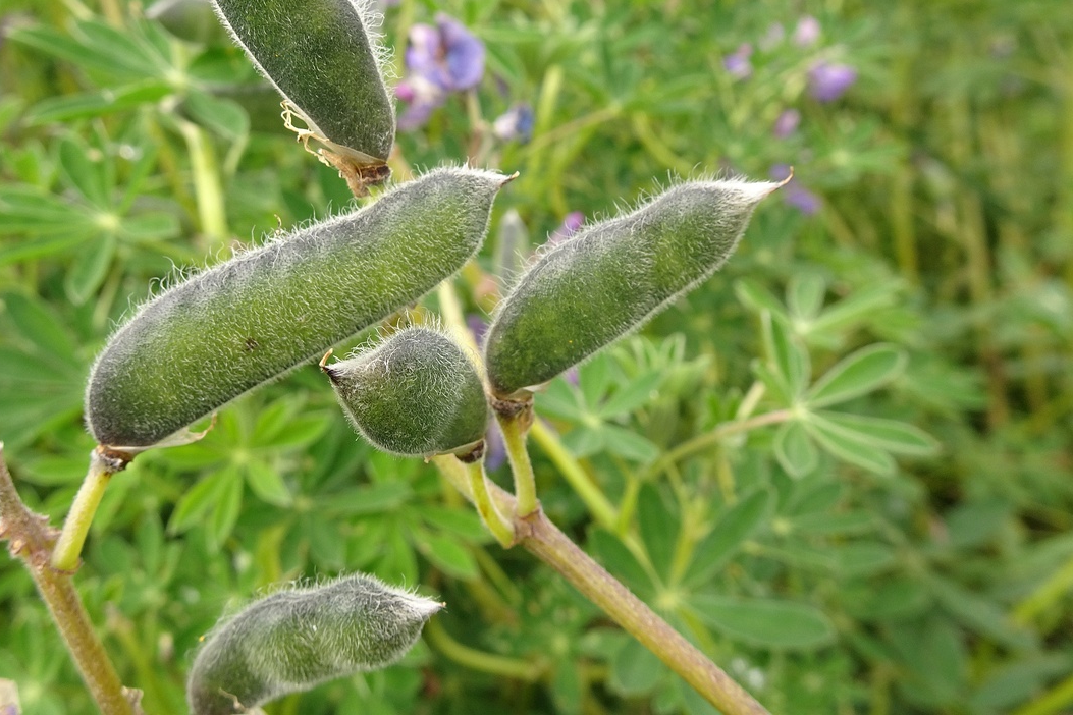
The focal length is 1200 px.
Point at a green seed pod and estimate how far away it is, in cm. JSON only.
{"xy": [281, 306], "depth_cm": 11.0}
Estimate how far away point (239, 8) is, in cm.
11.9
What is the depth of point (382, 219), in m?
0.112
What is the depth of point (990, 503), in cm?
34.1
